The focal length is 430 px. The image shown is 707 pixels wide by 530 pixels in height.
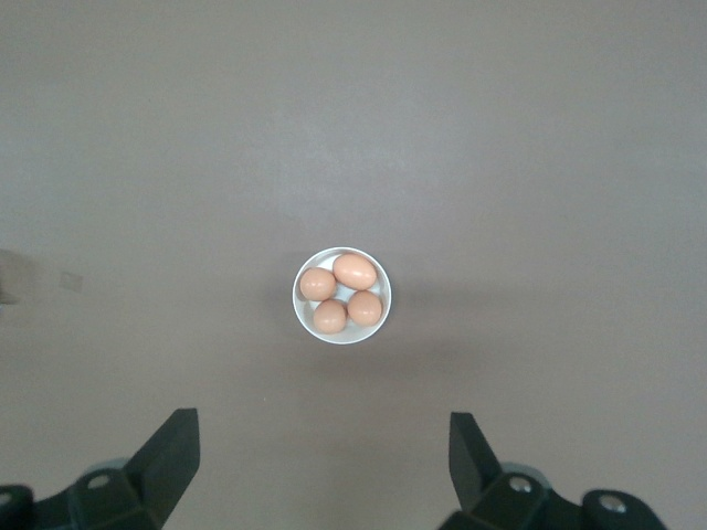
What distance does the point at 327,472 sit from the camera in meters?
0.594

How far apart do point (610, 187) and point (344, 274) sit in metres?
0.358

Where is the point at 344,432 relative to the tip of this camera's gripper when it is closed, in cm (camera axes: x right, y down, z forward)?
(-0.6, 16.8, 42.3)

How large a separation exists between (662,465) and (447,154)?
51.9cm

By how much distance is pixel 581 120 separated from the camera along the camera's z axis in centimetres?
53.3

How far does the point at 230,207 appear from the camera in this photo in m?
0.554

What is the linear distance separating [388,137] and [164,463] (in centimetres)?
48.2

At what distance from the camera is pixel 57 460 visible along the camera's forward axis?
60.0 cm

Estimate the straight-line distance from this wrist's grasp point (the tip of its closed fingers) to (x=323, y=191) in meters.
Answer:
0.417

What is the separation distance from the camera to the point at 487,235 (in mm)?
552

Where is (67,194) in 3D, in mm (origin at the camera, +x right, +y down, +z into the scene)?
(-378, -94, 556)

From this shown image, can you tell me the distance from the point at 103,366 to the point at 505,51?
67.0cm

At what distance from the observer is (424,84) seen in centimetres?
53.2

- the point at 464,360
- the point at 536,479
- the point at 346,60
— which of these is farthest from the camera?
the point at 464,360

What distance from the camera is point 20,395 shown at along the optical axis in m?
0.589

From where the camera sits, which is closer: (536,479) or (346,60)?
(536,479)

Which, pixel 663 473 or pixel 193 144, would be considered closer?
pixel 193 144

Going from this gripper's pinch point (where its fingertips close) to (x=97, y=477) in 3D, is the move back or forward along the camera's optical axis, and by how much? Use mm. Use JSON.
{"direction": "back", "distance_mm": 56}

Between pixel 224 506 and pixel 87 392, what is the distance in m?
0.250

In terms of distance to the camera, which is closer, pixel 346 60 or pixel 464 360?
pixel 346 60

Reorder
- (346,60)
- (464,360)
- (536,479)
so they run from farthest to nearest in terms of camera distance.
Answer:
(464,360)
(346,60)
(536,479)

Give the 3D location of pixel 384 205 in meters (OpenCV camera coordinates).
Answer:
(0.037, -0.078, 0.550)

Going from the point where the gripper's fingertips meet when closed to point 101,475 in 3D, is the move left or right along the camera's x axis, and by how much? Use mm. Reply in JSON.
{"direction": "left", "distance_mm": 56}

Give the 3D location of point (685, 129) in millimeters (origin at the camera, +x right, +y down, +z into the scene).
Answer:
(414, -172, 532)

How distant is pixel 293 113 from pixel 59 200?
33.0 cm

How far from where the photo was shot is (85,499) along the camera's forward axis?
0.099 metres

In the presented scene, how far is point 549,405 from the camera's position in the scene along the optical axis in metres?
0.577
